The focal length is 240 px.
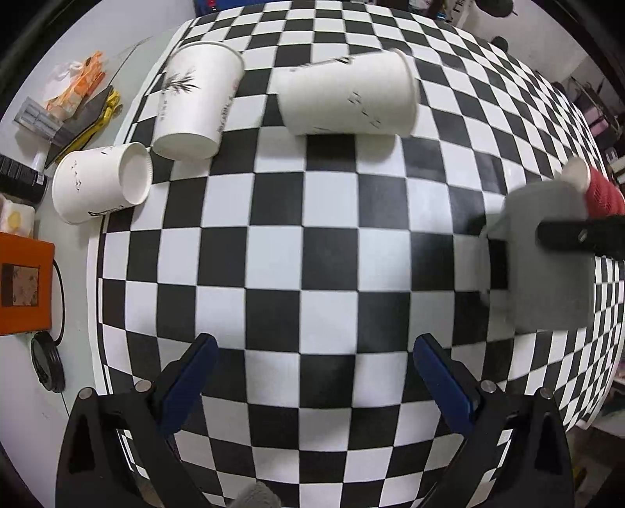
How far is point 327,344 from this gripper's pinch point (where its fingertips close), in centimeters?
3.8

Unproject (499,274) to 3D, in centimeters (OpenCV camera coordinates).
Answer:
(16.2, 0.9, 16.4)

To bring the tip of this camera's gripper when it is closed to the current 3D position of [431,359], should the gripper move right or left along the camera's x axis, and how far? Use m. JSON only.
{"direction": "right", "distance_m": 0.051}

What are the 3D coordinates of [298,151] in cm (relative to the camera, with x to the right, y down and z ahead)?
(-1.2, -8.9, 17.4)

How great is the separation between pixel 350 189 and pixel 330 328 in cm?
10.1

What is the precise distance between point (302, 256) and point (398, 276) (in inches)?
2.75

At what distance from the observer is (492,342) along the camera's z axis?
159mm

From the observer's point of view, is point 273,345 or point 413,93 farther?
point 273,345

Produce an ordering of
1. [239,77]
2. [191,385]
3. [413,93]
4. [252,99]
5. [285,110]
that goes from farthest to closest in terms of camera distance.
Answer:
[252,99] > [239,77] > [285,110] > [413,93] > [191,385]

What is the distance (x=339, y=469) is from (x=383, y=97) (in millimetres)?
284

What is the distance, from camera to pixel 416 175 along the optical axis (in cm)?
17.2

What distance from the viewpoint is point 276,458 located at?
0.497 ft

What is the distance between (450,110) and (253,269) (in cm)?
24.3

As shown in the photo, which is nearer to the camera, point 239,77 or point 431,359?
point 431,359

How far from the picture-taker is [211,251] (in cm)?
16.7

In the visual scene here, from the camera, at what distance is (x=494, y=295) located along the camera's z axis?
6.40 inches

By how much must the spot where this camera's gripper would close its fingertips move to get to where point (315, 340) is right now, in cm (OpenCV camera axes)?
(0.1, 1.8, 3.1)

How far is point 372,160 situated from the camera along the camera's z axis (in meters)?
0.17

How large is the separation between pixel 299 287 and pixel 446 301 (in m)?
0.11

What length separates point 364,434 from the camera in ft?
0.50

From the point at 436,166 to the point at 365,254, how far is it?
0.10m

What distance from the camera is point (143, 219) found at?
170mm

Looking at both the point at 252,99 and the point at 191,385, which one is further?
the point at 252,99

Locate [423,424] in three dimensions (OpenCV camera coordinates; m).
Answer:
(0.092, 0.134, 0.153)

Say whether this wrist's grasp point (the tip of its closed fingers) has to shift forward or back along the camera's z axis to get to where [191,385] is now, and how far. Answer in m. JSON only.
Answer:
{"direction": "back", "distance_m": 0.052}

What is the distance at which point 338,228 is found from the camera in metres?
0.17

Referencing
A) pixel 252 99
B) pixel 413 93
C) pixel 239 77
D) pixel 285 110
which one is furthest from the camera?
pixel 252 99
